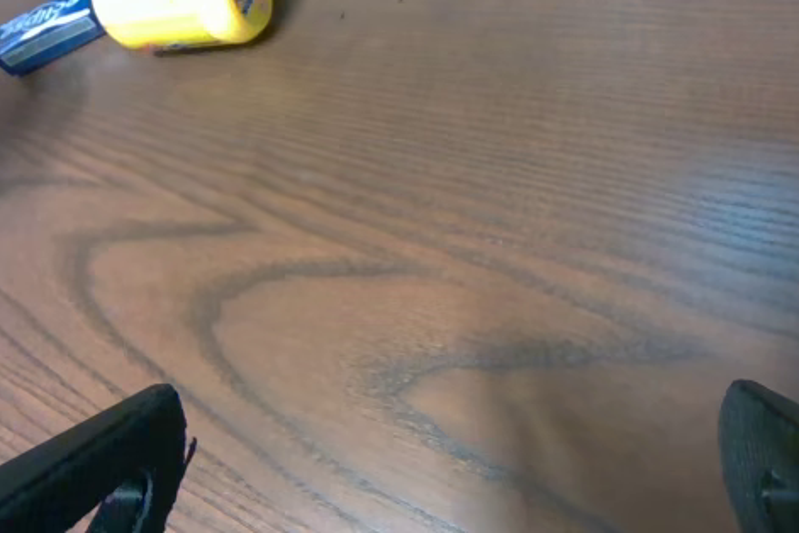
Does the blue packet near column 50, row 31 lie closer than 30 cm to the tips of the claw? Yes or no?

no

